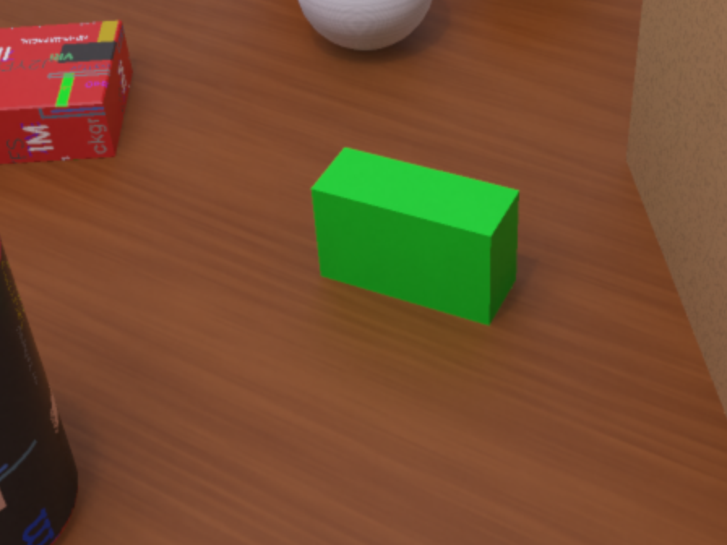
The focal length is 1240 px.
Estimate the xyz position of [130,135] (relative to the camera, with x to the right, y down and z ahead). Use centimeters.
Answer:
(-10.6, -6.2, 55.8)

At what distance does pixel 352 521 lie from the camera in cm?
39.4

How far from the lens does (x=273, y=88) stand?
0.580m

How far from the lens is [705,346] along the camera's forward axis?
1.426 ft

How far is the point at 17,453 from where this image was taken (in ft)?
1.175

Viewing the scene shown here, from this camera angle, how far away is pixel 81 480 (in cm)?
41.2

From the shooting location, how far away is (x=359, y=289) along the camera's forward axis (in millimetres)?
474

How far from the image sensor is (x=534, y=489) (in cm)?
40.0

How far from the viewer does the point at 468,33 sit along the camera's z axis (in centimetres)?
60.5

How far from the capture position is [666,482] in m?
0.399
